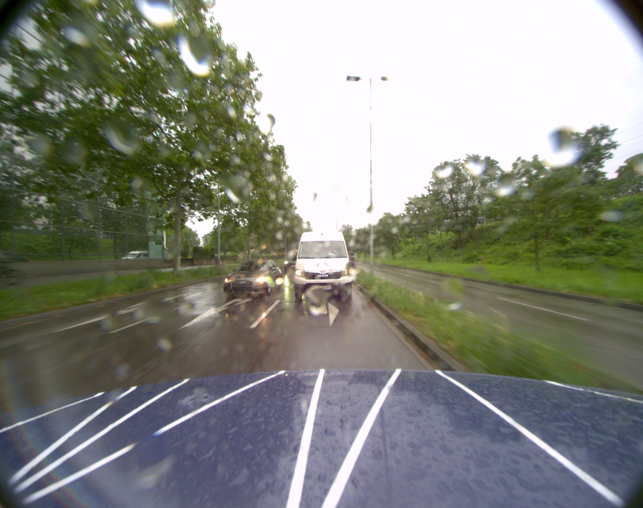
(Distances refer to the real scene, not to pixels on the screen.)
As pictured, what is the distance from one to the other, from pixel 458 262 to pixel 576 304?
18693 mm

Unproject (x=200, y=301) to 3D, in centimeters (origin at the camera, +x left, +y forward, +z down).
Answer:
(460, 847, 170)

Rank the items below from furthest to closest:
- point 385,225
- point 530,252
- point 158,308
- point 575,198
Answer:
1. point 385,225
2. point 530,252
3. point 575,198
4. point 158,308

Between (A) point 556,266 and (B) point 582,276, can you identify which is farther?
(A) point 556,266

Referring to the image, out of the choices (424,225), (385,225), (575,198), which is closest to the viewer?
(575,198)

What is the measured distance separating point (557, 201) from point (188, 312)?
68.7 feet

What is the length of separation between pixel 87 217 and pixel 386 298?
3649cm

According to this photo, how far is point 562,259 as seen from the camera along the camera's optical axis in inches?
612

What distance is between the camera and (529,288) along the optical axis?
422 inches

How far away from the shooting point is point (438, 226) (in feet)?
118

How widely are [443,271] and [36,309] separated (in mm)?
22070

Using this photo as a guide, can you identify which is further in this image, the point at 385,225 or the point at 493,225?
the point at 385,225

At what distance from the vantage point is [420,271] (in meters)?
22.0

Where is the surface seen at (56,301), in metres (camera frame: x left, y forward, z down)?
(9.22, 7.82, 1.54)

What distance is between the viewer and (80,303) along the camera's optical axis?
7.31 m

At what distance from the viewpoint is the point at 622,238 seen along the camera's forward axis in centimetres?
1530

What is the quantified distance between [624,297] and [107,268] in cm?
3094

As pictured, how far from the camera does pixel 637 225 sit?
15.9 meters

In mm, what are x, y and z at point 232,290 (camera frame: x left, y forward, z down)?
(3084, 7737, 1173)

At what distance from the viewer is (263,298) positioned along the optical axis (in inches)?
341

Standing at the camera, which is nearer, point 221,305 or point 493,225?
point 221,305

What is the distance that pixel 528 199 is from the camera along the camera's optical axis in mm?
13829

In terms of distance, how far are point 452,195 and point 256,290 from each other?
32734 mm
